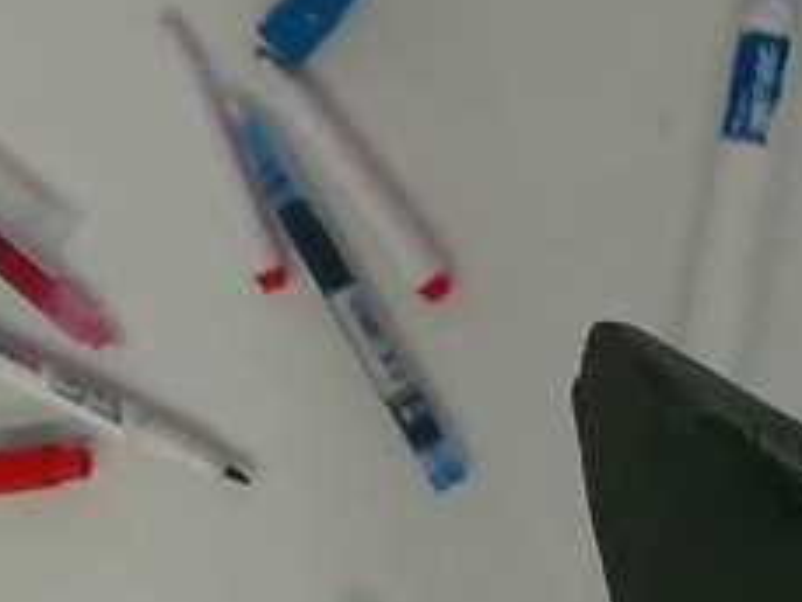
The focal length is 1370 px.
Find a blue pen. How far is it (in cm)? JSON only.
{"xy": [337, 285], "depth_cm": 36.4}
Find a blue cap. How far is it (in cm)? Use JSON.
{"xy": [306, 15], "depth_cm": 37.0}
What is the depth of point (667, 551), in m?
0.120
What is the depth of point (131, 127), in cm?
39.5
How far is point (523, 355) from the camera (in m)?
0.351
